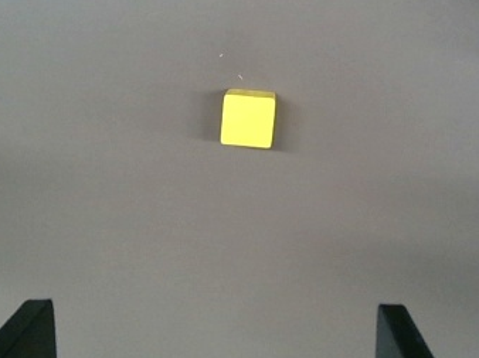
Is the gripper's aim off the yellow block by no more than 5 cm? Return a boolean.
True
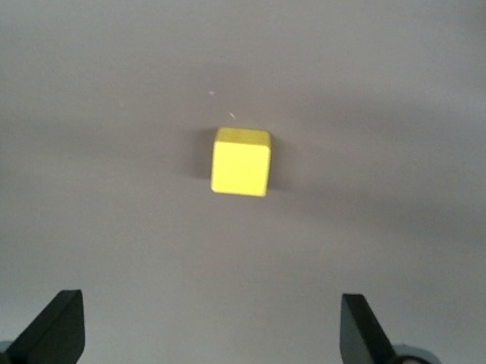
Is the gripper's aim off the yellow block by no more than 1 cm? Return a boolean.
False
